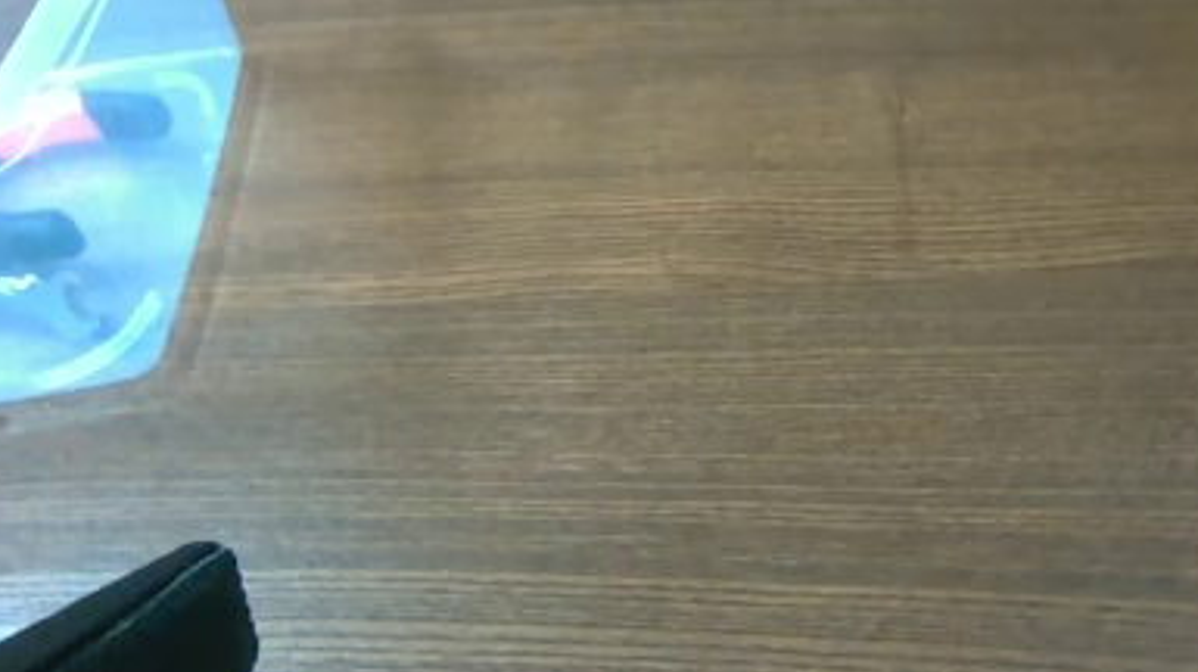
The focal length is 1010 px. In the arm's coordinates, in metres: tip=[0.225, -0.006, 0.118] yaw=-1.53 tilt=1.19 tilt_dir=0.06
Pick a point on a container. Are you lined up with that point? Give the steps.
Container: at (45, 79)
Going straight down, the gripper lands: below the image
Offset right in the image ≈ -0.161 m
Offset up in the image ≈ 0.143 m
Image right, in the arm's axes = (cos(yaw), sin(yaw)) = (cos(-1.53), sin(-1.53)) = (0.041, -0.999)
Image up, in the arm's axes = (-sin(yaw), cos(yaw)) = (0.999, 0.041)
Move = offset right × image right + offset up × image up = -0.161 × (0.041, -0.999) + 0.143 × (0.999, 0.041) = (0.136, 0.167) m
Target = tip + move = (0.225, -0.006) + (0.136, 0.167) = (0.361, 0.161) m
Length of the move = √(0.136² + 0.167²) = 0.215 m
Lined up (within 0.02 m)? 0.215 ≥ 0.02, so no
